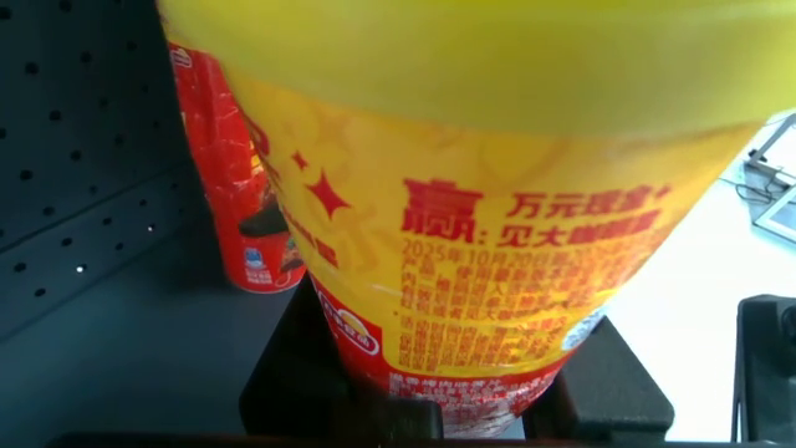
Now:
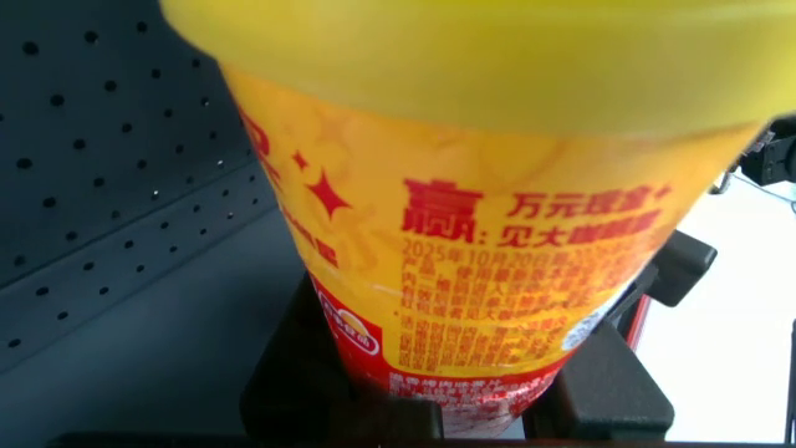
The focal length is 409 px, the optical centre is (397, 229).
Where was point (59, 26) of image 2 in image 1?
out of view
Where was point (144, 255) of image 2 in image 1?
[86, 253]
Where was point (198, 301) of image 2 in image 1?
[147, 301]
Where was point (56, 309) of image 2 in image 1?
out of view
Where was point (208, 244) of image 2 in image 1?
[159, 240]
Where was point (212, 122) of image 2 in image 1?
[154, 111]
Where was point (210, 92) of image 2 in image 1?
[150, 79]
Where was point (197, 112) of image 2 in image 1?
[136, 100]
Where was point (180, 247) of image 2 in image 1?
[127, 244]
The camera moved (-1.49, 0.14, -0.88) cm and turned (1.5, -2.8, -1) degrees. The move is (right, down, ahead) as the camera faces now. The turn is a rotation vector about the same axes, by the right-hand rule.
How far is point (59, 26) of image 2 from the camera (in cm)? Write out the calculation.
In image 1: out of view, so can't triangulate
Depth ≈ 18.7 cm
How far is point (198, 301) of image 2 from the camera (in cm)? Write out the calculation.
In image 1: (147, 301)
Lens distortion: small
Corrected for the turn = (147, 301) rotated by (-1.5, 2.8, 1) degrees = (171, 306)
Disparity in x = 171 − 198 = -27 px
Pixels from centre = 171 − 397 = -226 px
Depth = (focal length × move right − pixels from centre × move ahead) / disparity = (409 × (-1.49) − (-226) × (-0.88)) / (-27) = (-609.41 − 198.88) / (-27) = -808.29 / (-27) = 29.9 cm
